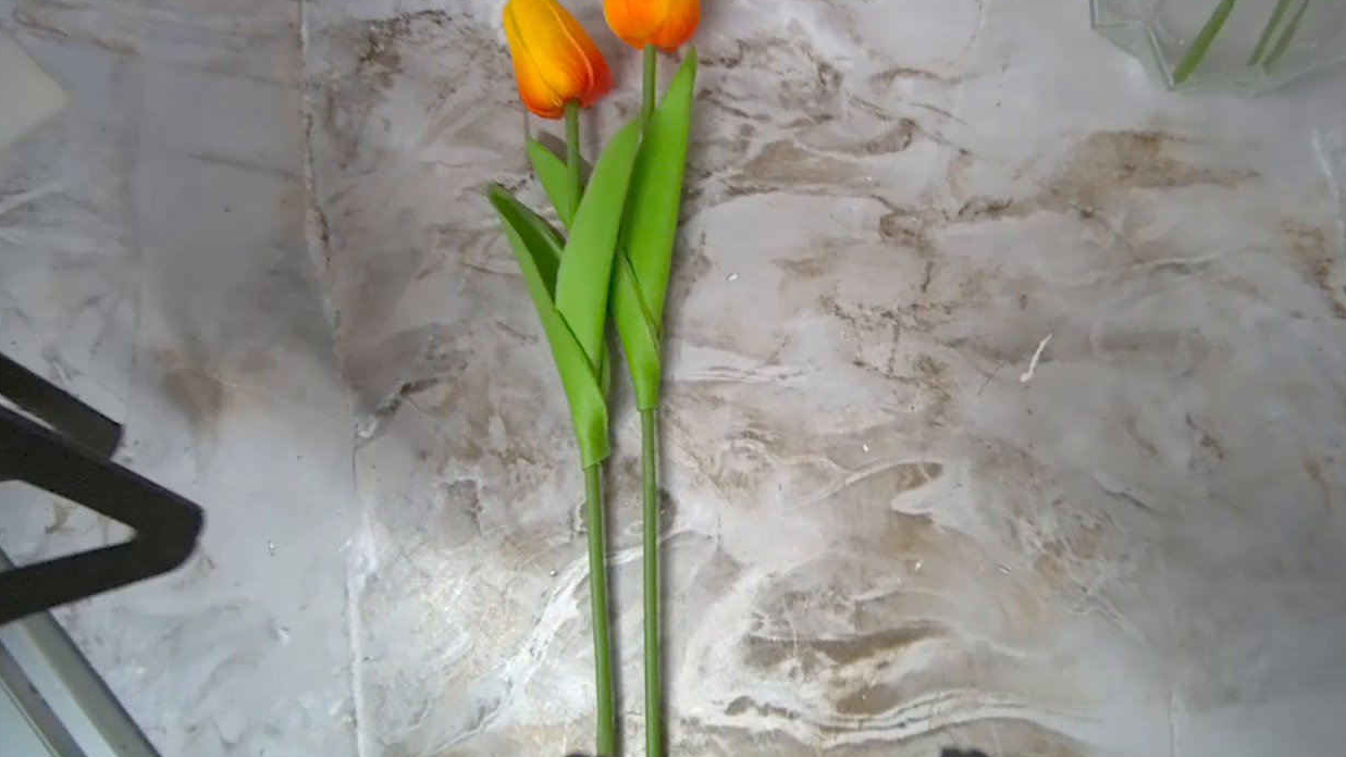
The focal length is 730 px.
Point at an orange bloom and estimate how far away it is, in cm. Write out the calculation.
Pixel: (557, 62)
Edge pixels: (513, 59), (586, 31)
Size in the image = √((586 − 513)² + (59 − 31)²) = 78 px
True size ≈ 2.8 cm
Distance from the camera = focal length × true size ÷ size in the image = 730 × 2.8 ÷ 78 = 26.2 cm
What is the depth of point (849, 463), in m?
0.256
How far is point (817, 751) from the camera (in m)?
0.243
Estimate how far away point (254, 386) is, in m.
0.295
